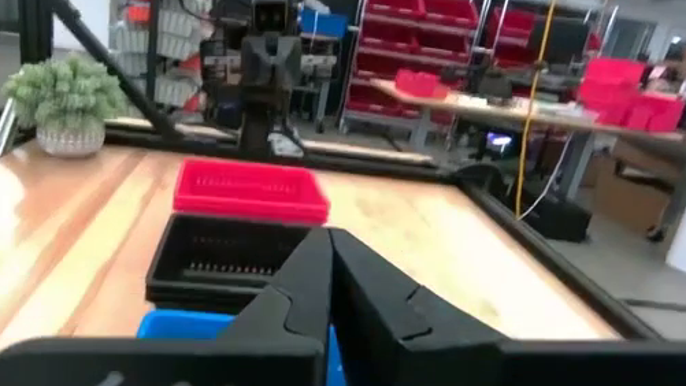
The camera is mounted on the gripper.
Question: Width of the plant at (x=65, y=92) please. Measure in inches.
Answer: 5.3 in.

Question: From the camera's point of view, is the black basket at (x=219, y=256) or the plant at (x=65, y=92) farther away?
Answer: The plant.

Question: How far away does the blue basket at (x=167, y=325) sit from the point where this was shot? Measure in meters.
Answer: 0.252 m.

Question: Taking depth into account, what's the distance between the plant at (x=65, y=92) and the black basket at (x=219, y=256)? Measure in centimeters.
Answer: 35.2 cm.

